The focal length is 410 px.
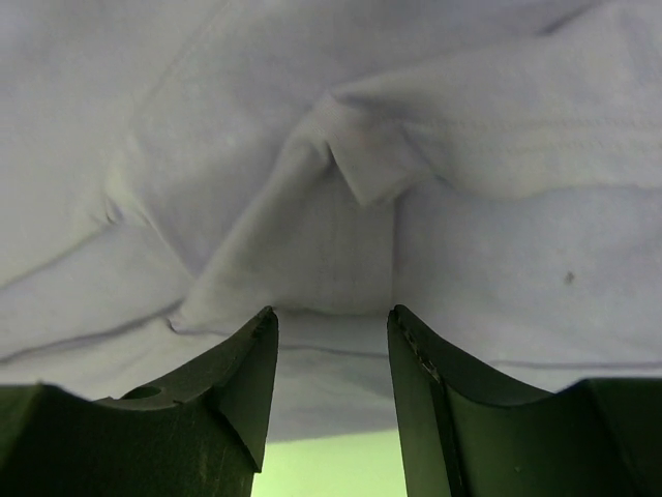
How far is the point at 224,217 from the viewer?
6.11 inches

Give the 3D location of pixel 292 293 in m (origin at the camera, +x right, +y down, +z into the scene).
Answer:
(-0.017, 0.017, 0.160)

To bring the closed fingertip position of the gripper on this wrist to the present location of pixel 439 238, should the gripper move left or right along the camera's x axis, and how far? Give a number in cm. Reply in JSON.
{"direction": "right", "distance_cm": 3.9}

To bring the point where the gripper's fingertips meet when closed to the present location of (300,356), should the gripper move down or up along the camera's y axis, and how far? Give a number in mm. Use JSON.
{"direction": "down", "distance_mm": 25}

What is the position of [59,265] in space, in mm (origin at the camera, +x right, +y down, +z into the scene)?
(-124, 6, 181)

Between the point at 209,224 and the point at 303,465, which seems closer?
the point at 209,224

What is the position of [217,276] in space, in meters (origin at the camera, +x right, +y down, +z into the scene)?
(-0.046, 0.010, 0.159)

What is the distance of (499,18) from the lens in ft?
0.36

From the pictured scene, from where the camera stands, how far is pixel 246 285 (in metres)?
0.16

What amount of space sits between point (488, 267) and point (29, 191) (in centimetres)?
18.5

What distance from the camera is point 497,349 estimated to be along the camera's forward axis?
0.549ft

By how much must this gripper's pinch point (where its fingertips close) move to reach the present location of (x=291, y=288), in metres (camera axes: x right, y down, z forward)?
(-0.015, -0.009, 0.010)

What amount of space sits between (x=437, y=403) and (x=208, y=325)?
126 mm

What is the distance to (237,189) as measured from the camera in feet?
0.49

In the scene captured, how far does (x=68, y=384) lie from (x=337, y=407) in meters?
0.15

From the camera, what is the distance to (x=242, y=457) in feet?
0.30

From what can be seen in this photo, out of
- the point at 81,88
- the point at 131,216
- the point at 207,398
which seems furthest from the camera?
the point at 131,216

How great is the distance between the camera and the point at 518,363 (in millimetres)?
169

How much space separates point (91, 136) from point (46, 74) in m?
0.02

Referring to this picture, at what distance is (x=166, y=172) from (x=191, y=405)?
110 mm

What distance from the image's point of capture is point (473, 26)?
0.11 meters

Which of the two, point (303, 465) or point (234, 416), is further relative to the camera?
point (303, 465)

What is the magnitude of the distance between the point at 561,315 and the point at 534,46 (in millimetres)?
92

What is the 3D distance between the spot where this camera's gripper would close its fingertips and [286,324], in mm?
30

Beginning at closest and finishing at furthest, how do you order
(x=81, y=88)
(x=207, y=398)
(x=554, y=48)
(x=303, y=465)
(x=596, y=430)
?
(x=596, y=430) < (x=207, y=398) < (x=554, y=48) < (x=81, y=88) < (x=303, y=465)

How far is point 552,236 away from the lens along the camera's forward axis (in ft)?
0.44

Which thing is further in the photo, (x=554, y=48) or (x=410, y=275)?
(x=410, y=275)
